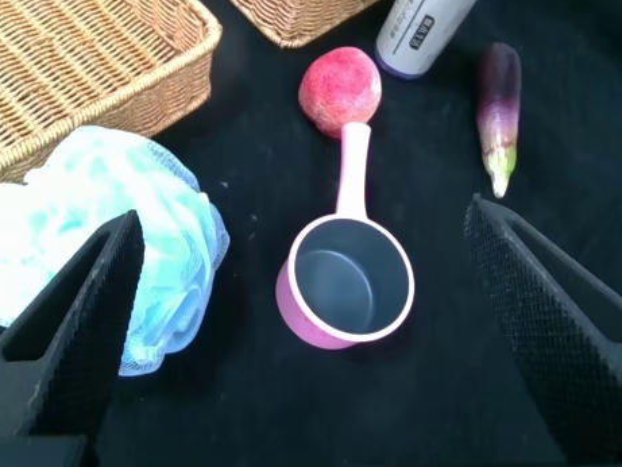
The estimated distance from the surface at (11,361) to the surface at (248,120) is 33.3 centimetres.
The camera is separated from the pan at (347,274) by 34.8 centimetres.
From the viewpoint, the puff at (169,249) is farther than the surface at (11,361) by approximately 14.8 centimetres.
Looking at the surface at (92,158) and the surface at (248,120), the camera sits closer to the surface at (92,158).
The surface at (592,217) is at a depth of 45.7 centimetres.
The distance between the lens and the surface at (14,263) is 20.4 centimetres.
